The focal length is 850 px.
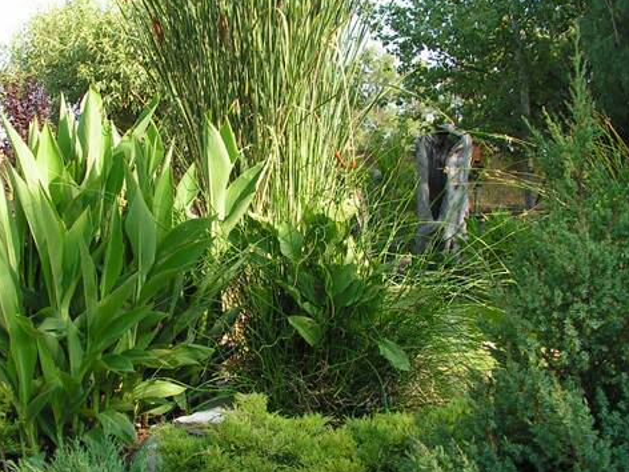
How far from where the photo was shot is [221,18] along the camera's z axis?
3.76 metres

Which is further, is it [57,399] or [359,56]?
[359,56]

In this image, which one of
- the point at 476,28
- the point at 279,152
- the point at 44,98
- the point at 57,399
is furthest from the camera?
the point at 476,28

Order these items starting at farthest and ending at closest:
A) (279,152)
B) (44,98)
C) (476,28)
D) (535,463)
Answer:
(476,28), (44,98), (279,152), (535,463)

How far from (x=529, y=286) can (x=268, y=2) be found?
2327mm

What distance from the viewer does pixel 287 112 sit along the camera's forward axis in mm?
3804

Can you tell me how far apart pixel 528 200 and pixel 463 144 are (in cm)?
842

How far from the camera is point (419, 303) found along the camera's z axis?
128 inches

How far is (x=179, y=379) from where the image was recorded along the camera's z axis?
351cm

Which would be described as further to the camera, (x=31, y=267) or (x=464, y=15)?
(x=464, y=15)

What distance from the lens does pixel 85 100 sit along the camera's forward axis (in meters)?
3.64

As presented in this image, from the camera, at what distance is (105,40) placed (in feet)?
55.0

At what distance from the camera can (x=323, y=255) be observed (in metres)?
3.19

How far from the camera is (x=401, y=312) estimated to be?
3.23 m

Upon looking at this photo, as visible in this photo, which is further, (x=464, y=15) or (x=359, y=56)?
(x=464, y=15)

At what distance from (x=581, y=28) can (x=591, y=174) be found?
15696mm

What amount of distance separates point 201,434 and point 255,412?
1.72ft

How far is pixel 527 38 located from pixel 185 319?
689 inches

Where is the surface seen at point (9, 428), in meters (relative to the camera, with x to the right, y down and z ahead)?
(-1.10, 0.70, 3.02)

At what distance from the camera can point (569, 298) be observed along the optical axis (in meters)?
1.76

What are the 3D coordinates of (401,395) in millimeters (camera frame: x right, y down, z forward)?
(338, 617, 3281)

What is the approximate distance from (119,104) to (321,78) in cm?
1337

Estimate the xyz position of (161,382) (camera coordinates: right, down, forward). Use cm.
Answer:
(-60, 57, 329)
